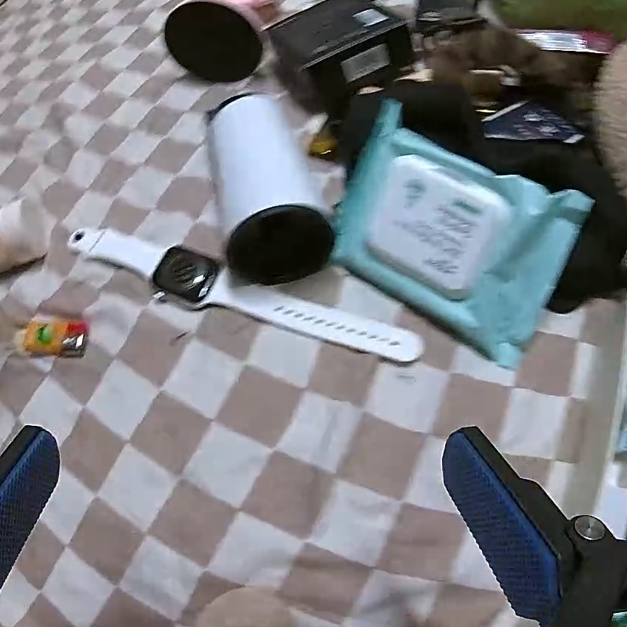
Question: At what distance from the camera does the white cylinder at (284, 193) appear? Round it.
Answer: 0.24m, roughly.

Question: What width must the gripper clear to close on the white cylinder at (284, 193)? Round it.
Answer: My estimate is 0.06m.

